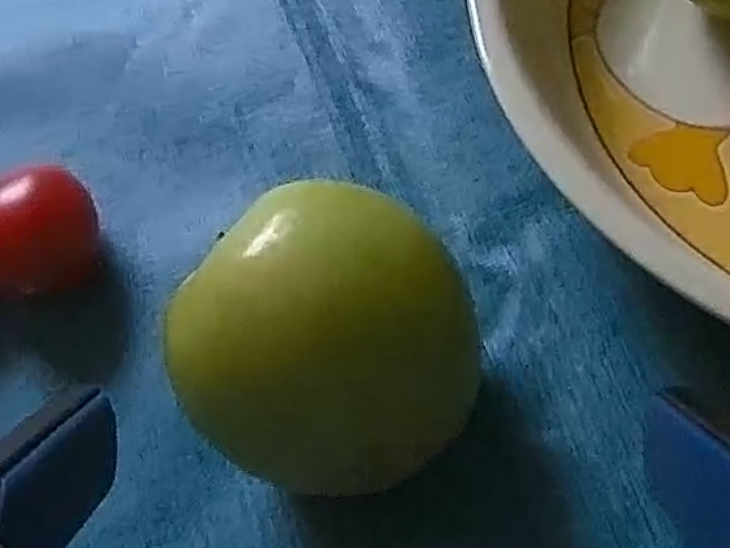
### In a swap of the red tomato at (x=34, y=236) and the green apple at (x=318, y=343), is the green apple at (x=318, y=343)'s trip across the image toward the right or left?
Left

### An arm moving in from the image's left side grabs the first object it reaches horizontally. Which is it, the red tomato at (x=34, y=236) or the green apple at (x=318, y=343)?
The red tomato

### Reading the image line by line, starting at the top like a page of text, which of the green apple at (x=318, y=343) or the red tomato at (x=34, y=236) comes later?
The green apple

